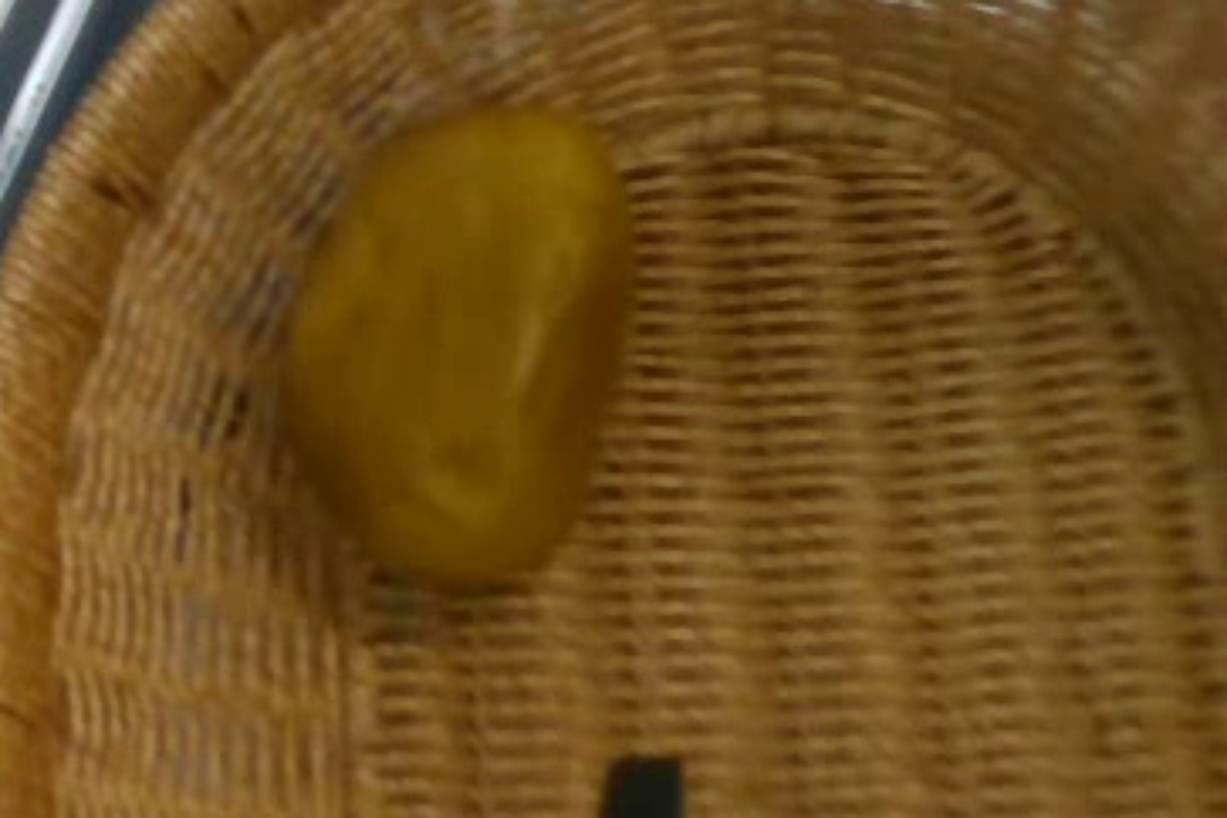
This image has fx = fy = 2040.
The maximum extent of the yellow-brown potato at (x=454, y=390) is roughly 90 millimeters.
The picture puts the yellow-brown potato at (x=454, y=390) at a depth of 363 millimeters.
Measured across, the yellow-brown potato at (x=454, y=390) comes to 60 millimeters.
